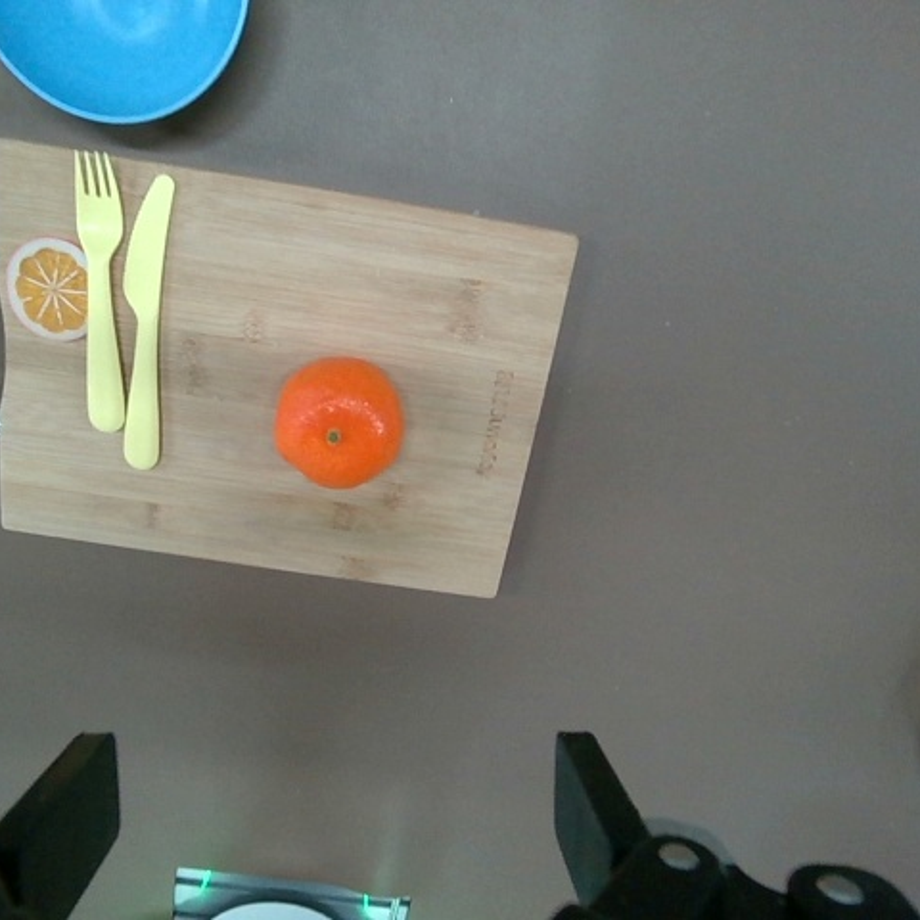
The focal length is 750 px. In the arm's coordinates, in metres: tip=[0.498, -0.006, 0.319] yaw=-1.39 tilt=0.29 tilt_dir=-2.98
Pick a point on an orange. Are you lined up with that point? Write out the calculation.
Orange: at (340, 420)
Where the gripper would land: (368, 409)
Error right in the image ≈ -0.015 m
Error up in the image ≈ -0.004 m
Image right, in the arm's axes = (cos(yaw), sin(yaw)) = (cos(-1.39), sin(-1.39)) = (0.180, -0.984)
Image up, in the arm's axes = (-sin(yaw), cos(yaw)) = (0.984, 0.180)
Move = error right · image right + error up · image up = -0.015 · (0.180, -0.984) + (-0.004) · (0.984, 0.180) = (-0.007, 0.014) m
New position = tip + move = (0.498, -0.006) + (-0.007, 0.014) = (0.491, 0.008) m
Length of the move = √((-0.007)² + 0.014²) = 0.016 m
Lined up (within 0.02 m)? 0.016 < 0.02, so yes
